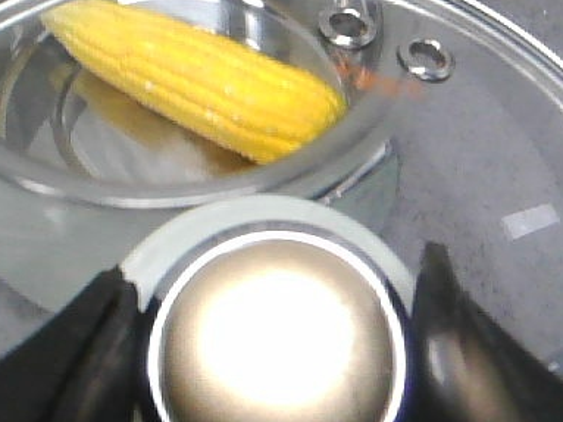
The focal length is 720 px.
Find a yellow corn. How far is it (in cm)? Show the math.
Pixel: (249, 102)
Edges: (168, 117), (207, 31)
Span in pixels = √((207 − 168)² + (117 − 31)²) = 94 px
True span ≈ 4.3 cm
Distance = focal length × true span ÷ span in pixels = 720 × 4.3 ÷ 94 = 32.9 cm
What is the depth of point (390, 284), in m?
0.118
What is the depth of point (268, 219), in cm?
12.3
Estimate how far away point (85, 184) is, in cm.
26.4
